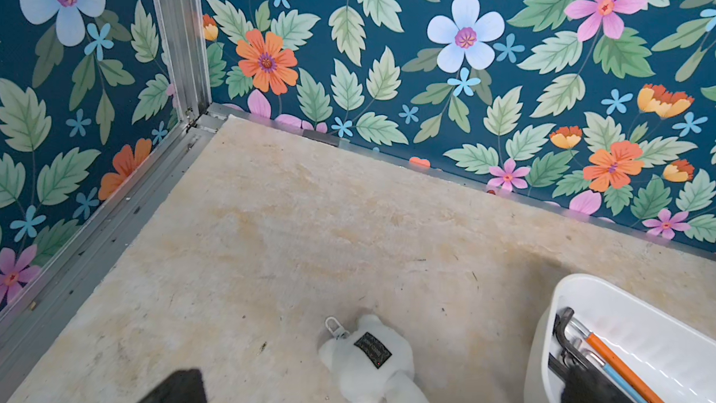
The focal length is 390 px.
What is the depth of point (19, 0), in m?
0.316
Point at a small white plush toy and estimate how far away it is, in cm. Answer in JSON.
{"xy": [369, 358], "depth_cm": 32.1}
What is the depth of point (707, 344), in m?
0.375
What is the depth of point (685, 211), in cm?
54.9
